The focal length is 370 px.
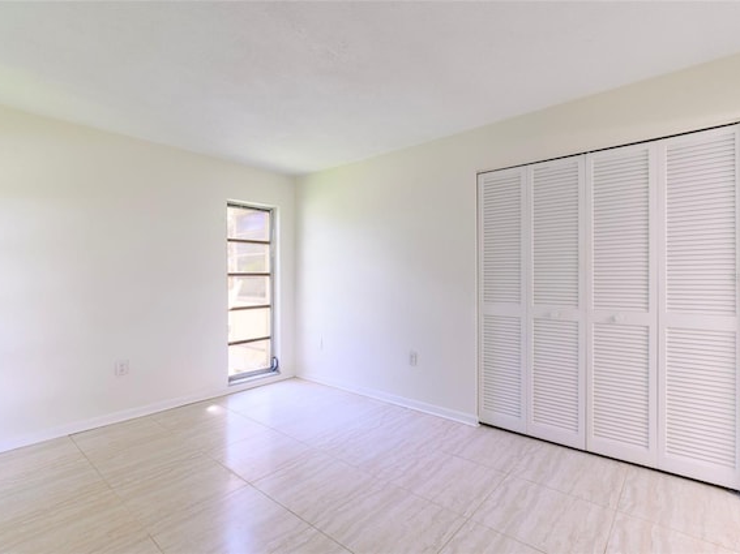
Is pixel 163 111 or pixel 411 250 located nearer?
pixel 163 111

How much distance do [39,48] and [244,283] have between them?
2.62 m

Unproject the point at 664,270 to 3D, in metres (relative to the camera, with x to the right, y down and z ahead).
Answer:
(1.80, -0.04, 2.31)

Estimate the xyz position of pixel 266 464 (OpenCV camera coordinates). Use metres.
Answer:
(-0.69, 1.24, 2.41)

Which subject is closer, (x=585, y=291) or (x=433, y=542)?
(x=433, y=542)

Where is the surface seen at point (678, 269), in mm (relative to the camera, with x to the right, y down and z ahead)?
(1853, -48, 2277)

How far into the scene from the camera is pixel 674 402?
90.2 inches

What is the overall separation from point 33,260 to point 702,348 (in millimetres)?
4479

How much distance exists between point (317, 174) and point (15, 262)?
279 centimetres

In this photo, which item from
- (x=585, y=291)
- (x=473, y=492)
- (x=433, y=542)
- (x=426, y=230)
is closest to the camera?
(x=433, y=542)

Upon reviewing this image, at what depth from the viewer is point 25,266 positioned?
8.51ft

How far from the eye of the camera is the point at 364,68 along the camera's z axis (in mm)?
2105

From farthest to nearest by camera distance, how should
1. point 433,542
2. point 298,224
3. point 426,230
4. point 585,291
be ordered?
point 298,224 > point 426,230 > point 585,291 > point 433,542

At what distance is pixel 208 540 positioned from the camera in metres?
1.72

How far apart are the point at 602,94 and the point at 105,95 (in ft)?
10.7

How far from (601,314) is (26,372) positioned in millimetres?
4090

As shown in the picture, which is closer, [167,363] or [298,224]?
[167,363]

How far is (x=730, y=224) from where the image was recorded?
2.13 meters

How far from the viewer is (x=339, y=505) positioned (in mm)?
2000

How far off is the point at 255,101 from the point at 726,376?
331 centimetres

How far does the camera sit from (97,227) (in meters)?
2.93

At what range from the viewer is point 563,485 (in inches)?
86.5

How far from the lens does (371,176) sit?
377cm
